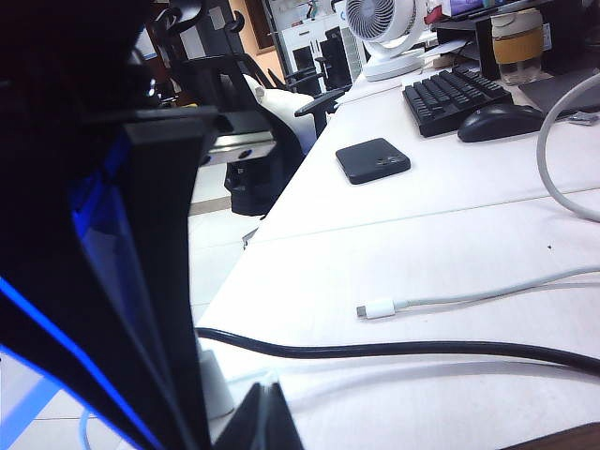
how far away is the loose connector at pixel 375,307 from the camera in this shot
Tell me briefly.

Somewhere near 0.297 metres.

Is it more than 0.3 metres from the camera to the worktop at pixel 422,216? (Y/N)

Y

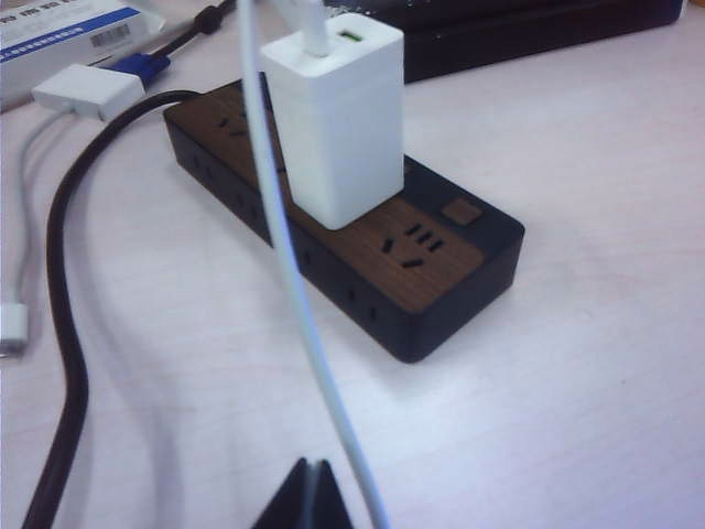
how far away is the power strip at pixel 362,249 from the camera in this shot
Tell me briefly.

Somewhere near 0.199 metres.

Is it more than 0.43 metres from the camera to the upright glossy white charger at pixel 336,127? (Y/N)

N

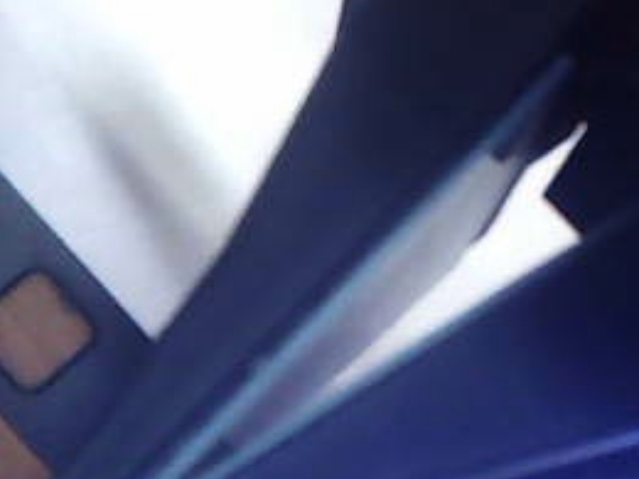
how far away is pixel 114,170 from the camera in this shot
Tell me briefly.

Somewhere near 0.211 metres.

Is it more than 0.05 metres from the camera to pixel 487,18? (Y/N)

Y

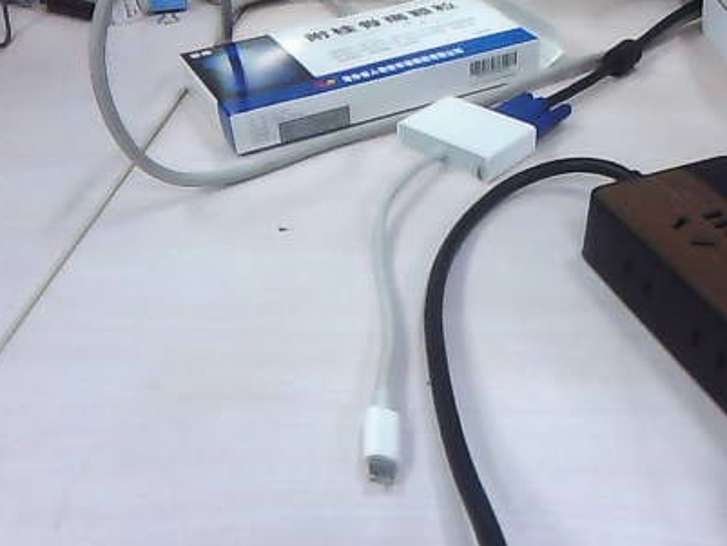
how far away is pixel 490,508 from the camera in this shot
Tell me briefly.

Somewhere near 0.240 metres.

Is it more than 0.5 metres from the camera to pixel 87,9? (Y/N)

Y

